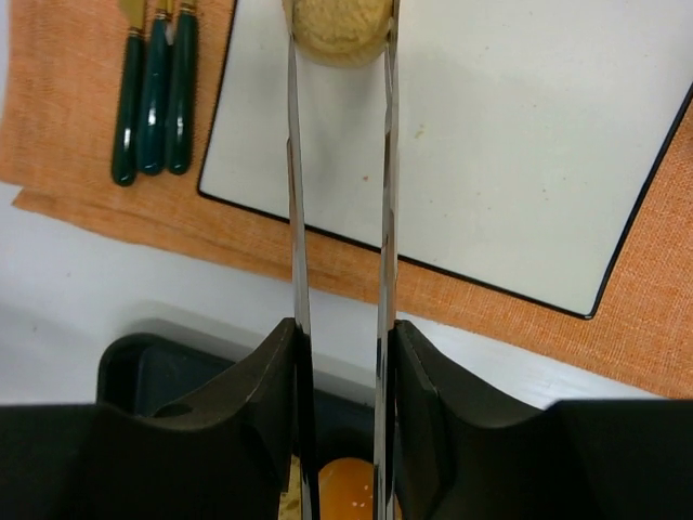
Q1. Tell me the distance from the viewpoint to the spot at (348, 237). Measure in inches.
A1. about 9.1 in

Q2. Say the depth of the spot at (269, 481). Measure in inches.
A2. about 3.4 in

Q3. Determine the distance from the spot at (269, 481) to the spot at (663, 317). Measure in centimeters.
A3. about 22.3 cm

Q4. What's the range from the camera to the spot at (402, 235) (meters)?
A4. about 0.226 m

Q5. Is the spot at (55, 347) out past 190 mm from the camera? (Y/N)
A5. Y

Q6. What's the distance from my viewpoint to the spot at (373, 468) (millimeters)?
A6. about 275 mm

